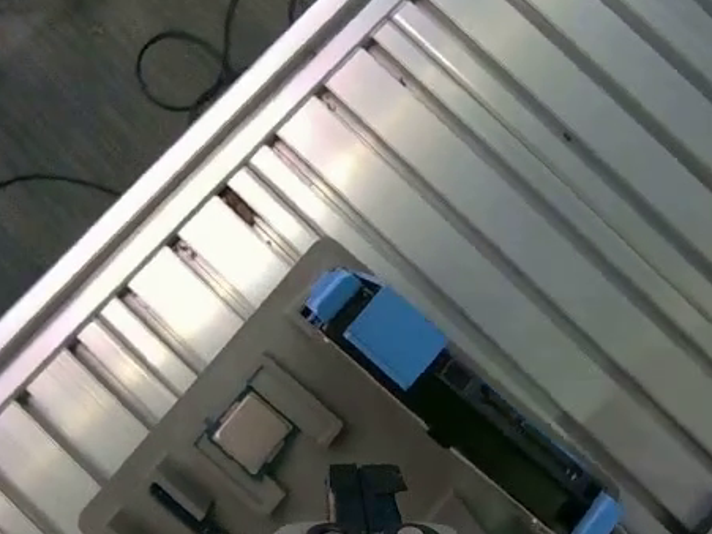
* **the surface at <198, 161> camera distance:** 14.1in
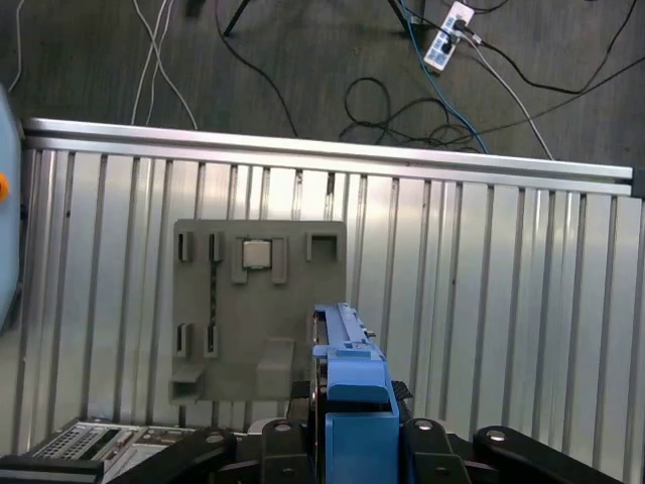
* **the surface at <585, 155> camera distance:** 53.9in
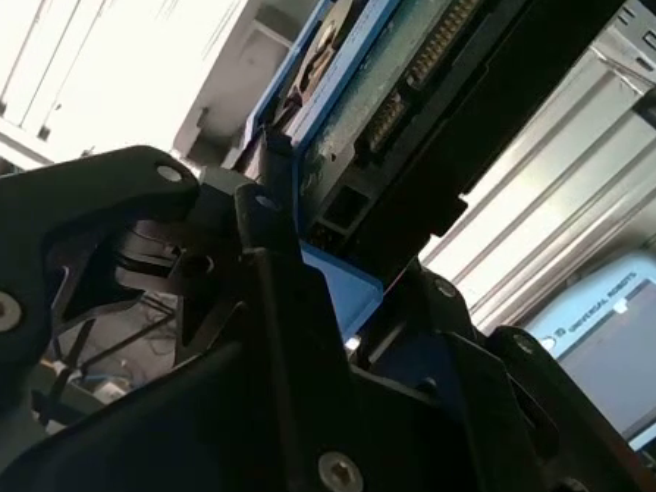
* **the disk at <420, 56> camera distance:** 4.6in
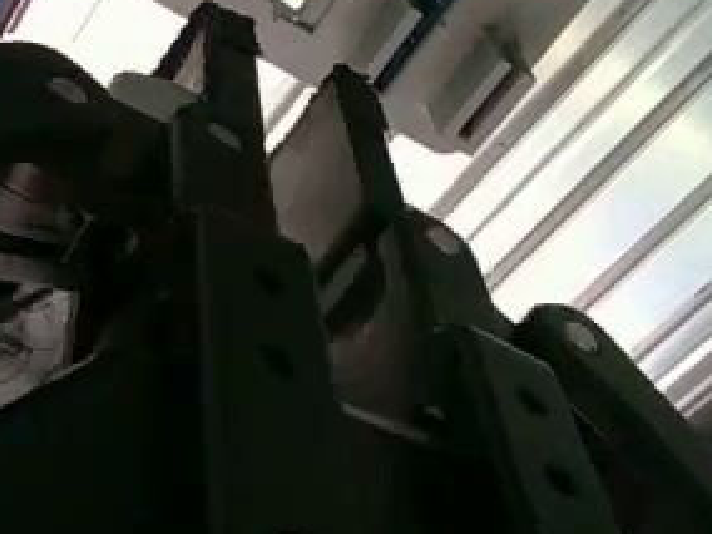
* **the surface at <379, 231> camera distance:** 5.1in
